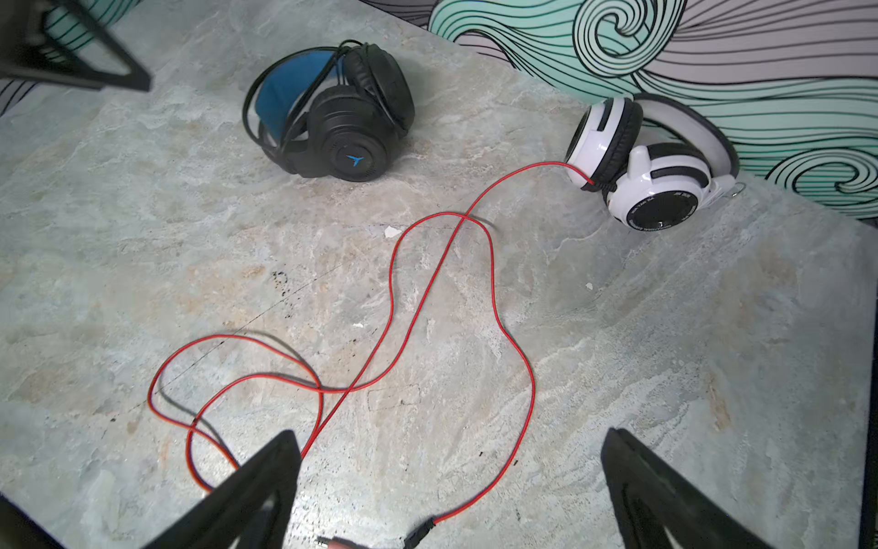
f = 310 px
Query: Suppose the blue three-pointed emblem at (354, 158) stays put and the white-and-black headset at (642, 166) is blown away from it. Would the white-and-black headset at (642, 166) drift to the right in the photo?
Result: yes
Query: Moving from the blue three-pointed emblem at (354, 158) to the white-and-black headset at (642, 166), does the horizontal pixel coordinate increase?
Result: yes
